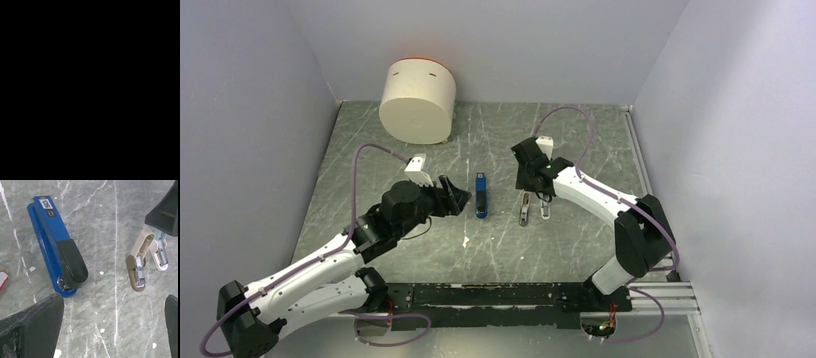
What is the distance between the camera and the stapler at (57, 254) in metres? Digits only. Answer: 0.313
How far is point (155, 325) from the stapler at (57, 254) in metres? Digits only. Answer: 0.224
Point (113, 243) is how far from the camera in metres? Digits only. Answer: 0.416
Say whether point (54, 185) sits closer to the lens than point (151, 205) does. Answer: yes
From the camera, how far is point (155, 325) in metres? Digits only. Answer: 0.404
